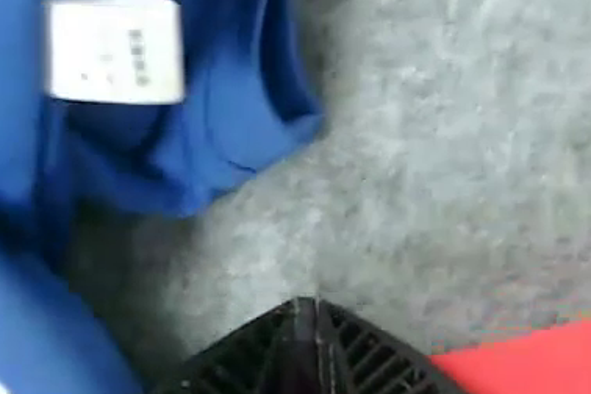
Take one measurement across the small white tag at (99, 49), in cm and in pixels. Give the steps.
Actual size: about 1.7 cm
Opposite edges: (42, 49), (182, 49)
Size in pixels = 182 - 42 = 140 px
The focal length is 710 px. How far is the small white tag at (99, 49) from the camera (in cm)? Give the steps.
Depth = focal length * actual size / size in pixels = 710 * 1.7 / 140 = 8.6 cm
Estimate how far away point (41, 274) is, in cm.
11.1
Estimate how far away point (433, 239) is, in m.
0.12
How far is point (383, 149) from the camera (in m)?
0.13
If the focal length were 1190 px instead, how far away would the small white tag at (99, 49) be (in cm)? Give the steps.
Depth = focal length * actual size / size in pixels = 1190 * 1.7 / 140 = 14.4 cm
